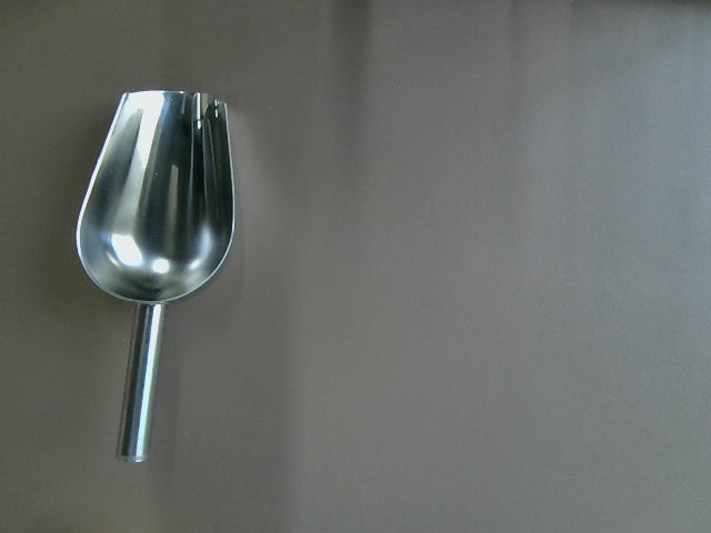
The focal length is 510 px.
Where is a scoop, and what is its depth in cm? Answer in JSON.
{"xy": [153, 228], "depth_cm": 33.3}
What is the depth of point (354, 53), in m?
0.35
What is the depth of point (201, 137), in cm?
34.2
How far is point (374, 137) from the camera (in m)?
0.35
